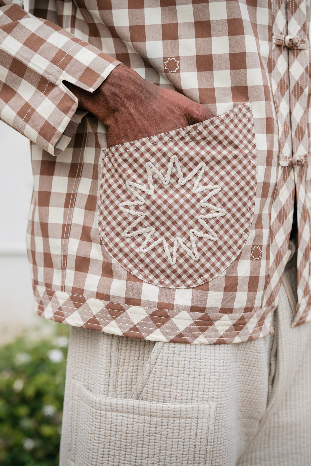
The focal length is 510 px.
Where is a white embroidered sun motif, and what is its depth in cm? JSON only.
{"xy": [161, 208], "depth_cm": 55.4}
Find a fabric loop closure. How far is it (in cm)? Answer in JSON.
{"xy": [290, 41], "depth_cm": 60.4}
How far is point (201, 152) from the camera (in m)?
0.555
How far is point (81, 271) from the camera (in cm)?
58.1
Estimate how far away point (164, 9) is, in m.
0.569
